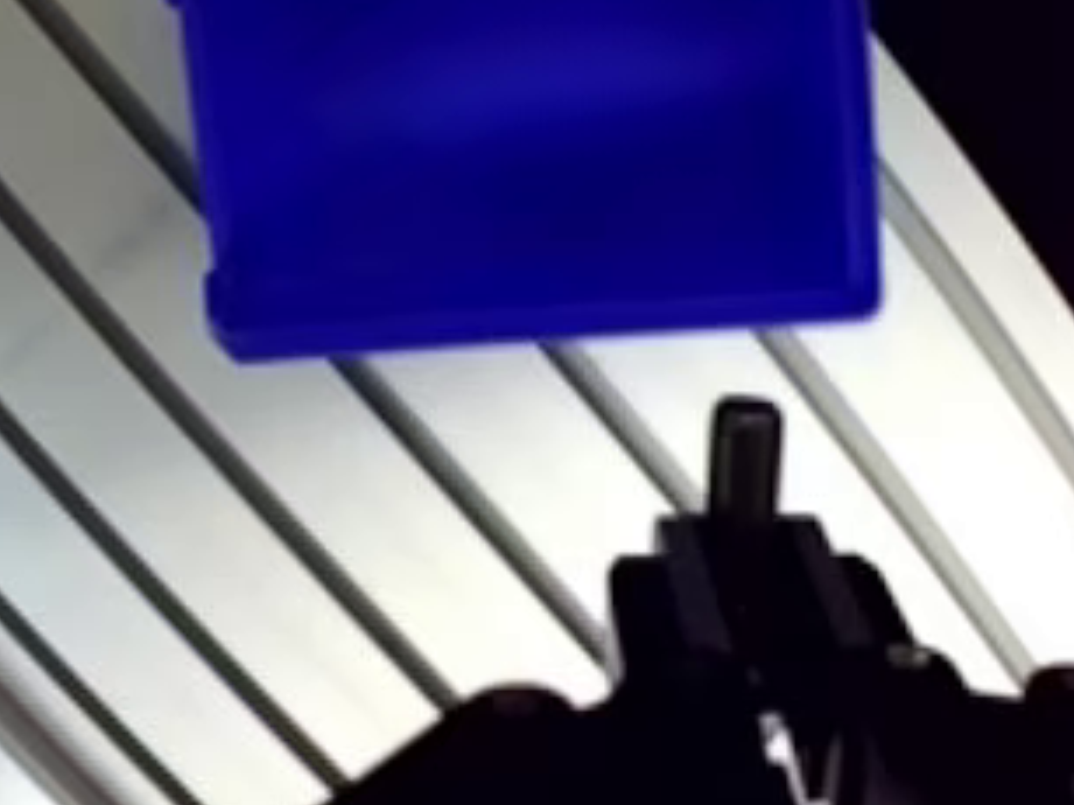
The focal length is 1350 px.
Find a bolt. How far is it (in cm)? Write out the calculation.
Pixel: (750, 442)
Edges: (745, 397), (745, 519)
Size in the image = 519 - 397 = 122 px
Actual size ≈ 1.7 cm
Depth = focal length × actual size / size in the image = 1350 × 1.7 / 122 = 18.8 cm
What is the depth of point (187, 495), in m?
0.41
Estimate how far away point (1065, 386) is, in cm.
37.0
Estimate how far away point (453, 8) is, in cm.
34.7
